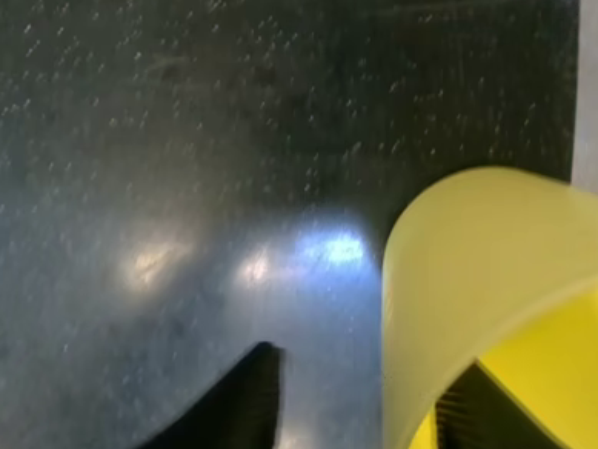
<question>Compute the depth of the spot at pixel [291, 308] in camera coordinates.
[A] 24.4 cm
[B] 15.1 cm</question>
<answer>B</answer>
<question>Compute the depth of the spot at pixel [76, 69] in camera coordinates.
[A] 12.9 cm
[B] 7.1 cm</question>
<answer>A</answer>
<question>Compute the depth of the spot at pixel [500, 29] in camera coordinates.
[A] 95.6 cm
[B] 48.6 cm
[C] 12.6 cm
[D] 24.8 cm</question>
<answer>C</answer>
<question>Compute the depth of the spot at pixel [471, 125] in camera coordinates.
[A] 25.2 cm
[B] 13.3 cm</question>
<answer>B</answer>
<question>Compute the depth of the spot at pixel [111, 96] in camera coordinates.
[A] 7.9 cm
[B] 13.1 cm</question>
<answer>B</answer>
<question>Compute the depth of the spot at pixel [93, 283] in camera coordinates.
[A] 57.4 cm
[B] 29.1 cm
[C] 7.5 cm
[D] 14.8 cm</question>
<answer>D</answer>
